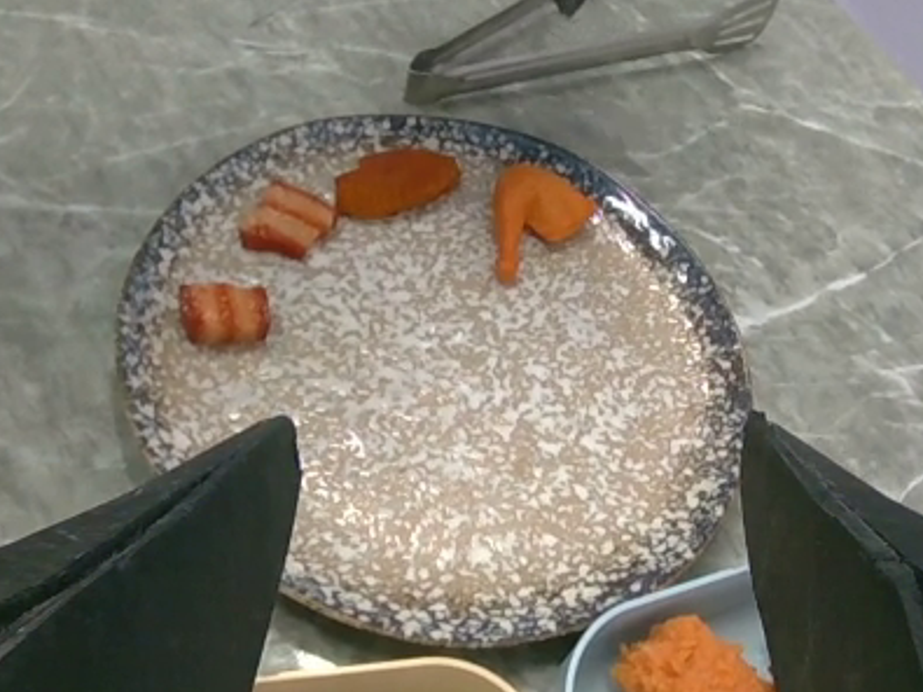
Determine the axial distance between the fingertips and the food at column 536, row 202. [inches] A rough figure will do.
=> I'd say 10 inches.
How much further along its pointing direction must the tool tip go to reach the level of the round silvery speckled plate at column 519, row 450 in inches? A rough figure will do.
=> Around 5 inches forward.
